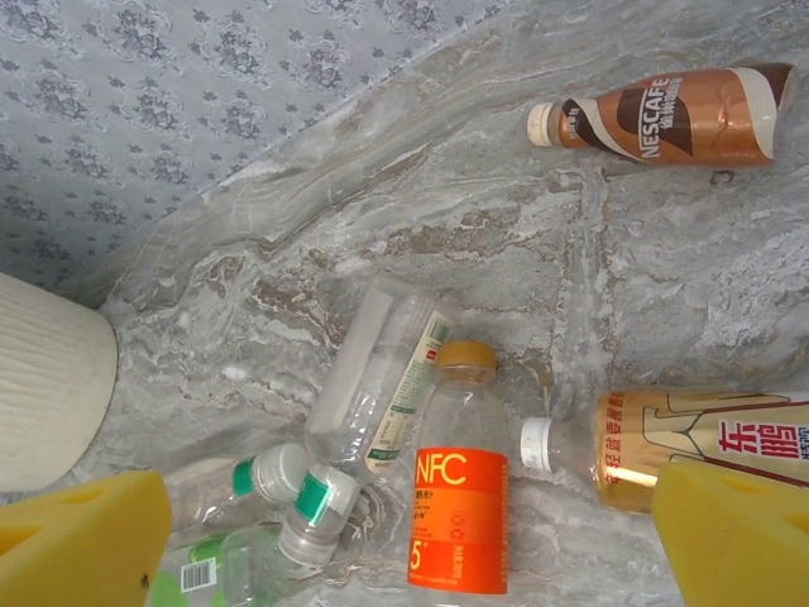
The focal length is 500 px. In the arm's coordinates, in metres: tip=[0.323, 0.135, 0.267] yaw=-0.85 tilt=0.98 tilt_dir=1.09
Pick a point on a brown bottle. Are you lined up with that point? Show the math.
Brown bottle: at (703, 116)
Spot straight below the gripper: (613, 516)
Offset right in the image ≈ 0.100 m
Offset up in the image ≈ 0.214 m
Image right, in the arm's axes = (cos(yaw), sin(yaw)) = (cos(-0.85), sin(-0.85)) = (0.660, -0.751)
Image up, in the arm's axes = (-sin(yaw), cos(yaw)) = (0.751, 0.660)
Move = offset right × image right + offset up × image up = 0.100 × (0.660, -0.751) + 0.214 × (0.751, 0.660) = (0.227, 0.066) m
New position = tip + move = (0.323, 0.135) + (0.227, 0.066) = (0.550, 0.201) m
Length of the move = √(0.227² + 0.066²) = 0.236 m
Lined up (within 0.02 m)? 0.236 ≥ 0.02, so no
